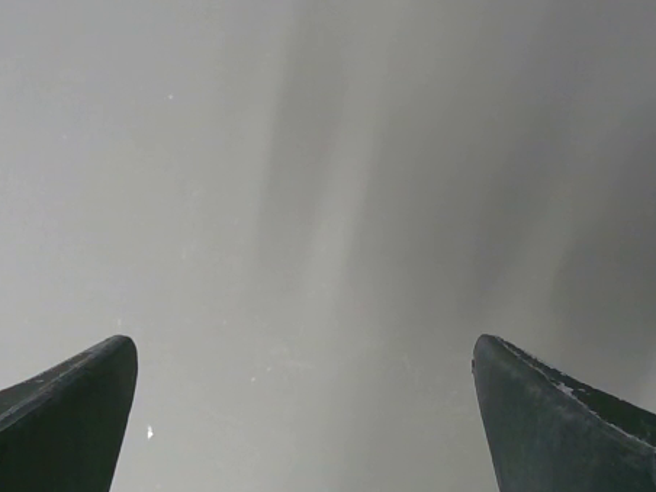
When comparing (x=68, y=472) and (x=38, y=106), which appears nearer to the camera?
(x=68, y=472)

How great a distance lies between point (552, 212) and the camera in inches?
7.12

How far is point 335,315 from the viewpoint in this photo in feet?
0.735

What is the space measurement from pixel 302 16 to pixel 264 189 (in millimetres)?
67

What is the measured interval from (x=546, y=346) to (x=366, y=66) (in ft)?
0.376

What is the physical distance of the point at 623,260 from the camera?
173 millimetres

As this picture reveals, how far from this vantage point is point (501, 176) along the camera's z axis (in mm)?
187

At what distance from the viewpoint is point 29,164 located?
0.305 m

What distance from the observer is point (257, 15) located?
225mm

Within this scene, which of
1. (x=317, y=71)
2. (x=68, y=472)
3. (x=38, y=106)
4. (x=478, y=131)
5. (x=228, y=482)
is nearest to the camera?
(x=68, y=472)

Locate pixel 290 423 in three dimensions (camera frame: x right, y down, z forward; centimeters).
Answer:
(-1.6, 7.6, 24.1)

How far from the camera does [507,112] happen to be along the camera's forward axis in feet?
0.604

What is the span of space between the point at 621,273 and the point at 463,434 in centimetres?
7.9

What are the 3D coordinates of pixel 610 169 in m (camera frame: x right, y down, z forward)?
(0.084, -0.023, 0.172)

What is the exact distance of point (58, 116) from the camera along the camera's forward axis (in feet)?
0.947

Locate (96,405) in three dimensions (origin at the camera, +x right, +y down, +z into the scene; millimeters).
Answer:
(-50, 34, 119)

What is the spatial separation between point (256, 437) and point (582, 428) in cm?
18.6

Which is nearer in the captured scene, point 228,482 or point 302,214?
point 302,214

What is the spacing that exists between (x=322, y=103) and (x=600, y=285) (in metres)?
0.115

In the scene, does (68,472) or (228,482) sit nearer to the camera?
(68,472)

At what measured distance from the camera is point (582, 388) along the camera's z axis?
0.107m

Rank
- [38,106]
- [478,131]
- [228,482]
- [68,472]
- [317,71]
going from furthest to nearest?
[38,106] → [228,482] → [317,71] → [478,131] → [68,472]

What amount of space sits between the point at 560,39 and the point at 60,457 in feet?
0.566
